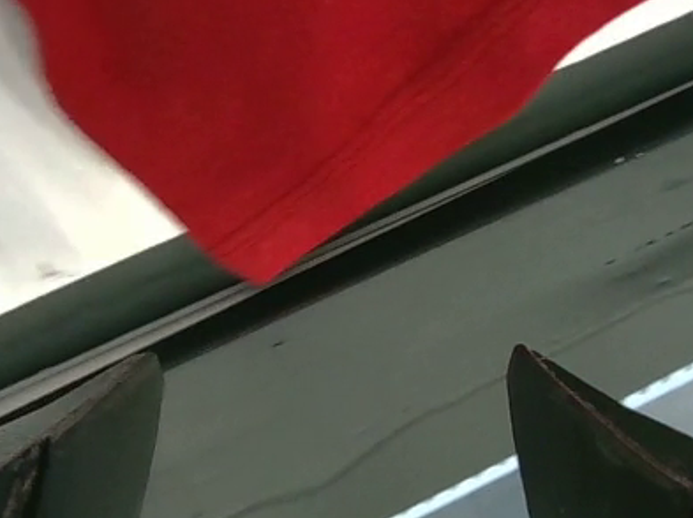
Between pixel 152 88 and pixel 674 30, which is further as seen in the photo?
pixel 674 30

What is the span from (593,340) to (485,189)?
84mm

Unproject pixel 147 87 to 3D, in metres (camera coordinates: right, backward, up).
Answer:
(-0.041, -0.142, 0.035)

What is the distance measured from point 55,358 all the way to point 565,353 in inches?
6.55

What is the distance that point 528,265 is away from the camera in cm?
21.4

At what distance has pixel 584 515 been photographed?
0.334 feet

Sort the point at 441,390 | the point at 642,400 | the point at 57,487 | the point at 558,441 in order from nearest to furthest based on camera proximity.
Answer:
the point at 57,487 → the point at 558,441 → the point at 441,390 → the point at 642,400

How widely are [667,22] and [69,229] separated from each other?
161 mm

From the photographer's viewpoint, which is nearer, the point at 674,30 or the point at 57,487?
the point at 57,487

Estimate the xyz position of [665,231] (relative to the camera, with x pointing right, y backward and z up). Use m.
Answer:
(0.106, -0.229, 0.009)

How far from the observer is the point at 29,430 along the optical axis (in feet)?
0.326

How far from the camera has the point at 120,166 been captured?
151 millimetres

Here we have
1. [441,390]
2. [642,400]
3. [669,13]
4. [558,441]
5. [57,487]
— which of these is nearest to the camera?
[57,487]

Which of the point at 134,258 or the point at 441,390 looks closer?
the point at 134,258

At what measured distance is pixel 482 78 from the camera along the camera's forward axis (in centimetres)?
16.8

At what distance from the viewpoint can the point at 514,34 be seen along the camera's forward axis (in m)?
0.165

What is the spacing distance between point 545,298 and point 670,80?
75 mm

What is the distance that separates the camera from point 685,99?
208 millimetres

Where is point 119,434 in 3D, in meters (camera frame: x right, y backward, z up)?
(-0.040, -0.120, -0.031)

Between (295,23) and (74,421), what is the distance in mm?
91

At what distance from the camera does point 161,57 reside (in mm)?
140

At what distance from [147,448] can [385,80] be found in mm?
96

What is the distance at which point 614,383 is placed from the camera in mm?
265
